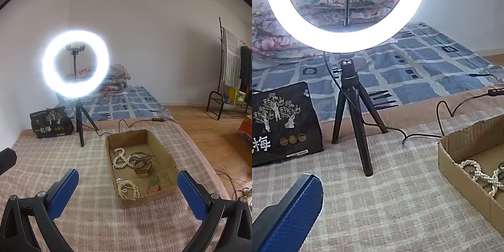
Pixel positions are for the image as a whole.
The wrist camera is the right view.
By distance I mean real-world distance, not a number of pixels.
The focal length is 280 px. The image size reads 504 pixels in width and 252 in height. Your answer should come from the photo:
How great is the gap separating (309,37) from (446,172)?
0.313m

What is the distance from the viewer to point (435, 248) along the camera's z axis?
1.151 feet

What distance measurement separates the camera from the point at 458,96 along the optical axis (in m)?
0.709

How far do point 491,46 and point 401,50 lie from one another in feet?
3.469

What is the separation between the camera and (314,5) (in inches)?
41.47

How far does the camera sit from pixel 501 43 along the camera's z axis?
73.07 inches

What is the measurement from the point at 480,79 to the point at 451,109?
25.1 cm

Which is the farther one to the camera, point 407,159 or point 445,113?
point 445,113

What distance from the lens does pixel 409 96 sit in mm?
780

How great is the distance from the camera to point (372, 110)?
56.0cm

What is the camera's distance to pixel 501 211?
1.043 feet

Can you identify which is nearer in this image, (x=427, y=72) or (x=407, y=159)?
(x=407, y=159)

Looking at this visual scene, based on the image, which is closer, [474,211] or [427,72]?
[474,211]

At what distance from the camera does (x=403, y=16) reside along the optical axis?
1.405ft

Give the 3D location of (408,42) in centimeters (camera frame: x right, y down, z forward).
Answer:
(13.8, -40.0, 128.5)

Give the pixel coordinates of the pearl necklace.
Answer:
(487,179)

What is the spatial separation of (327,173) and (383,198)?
129mm

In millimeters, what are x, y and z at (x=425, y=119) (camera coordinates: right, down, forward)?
(108, -14, 632)
